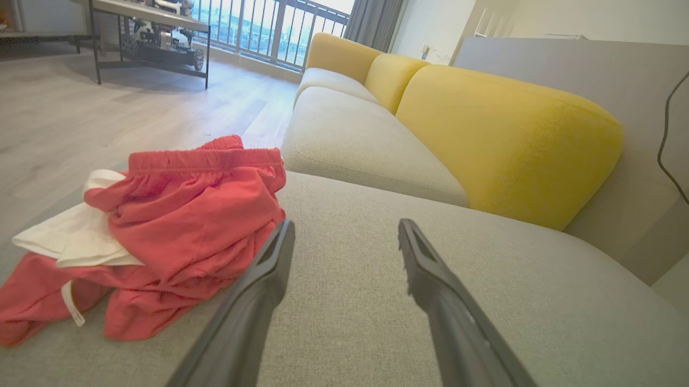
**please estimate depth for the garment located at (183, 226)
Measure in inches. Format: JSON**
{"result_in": 7.3}

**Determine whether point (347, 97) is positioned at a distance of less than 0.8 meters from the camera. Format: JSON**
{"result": false}

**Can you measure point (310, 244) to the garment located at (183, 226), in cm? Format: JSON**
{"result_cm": 15.2}

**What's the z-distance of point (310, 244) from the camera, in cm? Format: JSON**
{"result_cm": 31.4}

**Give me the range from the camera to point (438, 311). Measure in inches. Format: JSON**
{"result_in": 2.8}

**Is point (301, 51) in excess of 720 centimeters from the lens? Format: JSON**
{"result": false}

